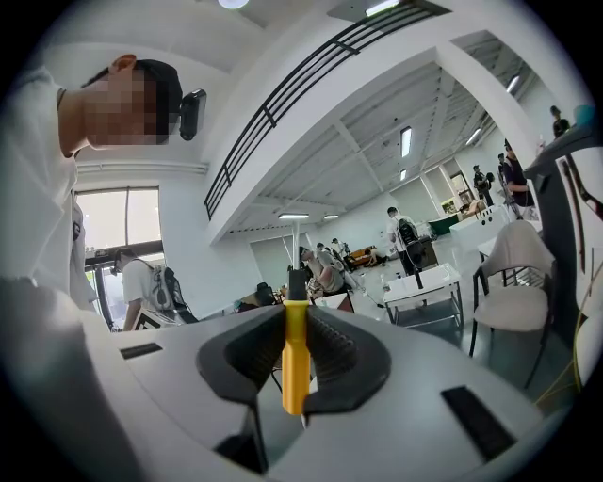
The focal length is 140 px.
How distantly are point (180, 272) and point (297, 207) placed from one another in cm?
325.0

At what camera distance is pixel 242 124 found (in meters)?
2.158

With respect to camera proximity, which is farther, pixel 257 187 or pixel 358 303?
pixel 358 303

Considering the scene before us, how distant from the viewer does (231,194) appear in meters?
2.392

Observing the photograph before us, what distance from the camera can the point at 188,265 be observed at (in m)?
2.490

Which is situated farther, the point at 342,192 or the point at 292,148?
the point at 342,192

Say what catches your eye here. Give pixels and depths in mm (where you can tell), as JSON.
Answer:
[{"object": "backpack wearer", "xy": [145, 288]}, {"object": "white chair", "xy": [513, 281]}, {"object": "screwdriver", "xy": [294, 329], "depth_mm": 95}, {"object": "dark railing", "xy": [310, 85]}]

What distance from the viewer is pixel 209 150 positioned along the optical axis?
280.6cm

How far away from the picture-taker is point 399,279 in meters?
1.100

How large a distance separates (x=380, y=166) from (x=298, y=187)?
2415mm

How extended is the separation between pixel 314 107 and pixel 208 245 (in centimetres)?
337.1

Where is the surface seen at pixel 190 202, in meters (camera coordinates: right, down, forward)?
(-2.731, -0.810, 2.930)

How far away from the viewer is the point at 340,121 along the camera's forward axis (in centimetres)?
143.4

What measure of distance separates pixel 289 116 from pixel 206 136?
236.6 cm

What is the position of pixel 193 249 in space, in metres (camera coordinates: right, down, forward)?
(-2.389, 0.323, 2.688)

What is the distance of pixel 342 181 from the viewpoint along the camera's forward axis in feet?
11.303

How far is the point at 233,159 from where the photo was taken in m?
2.363
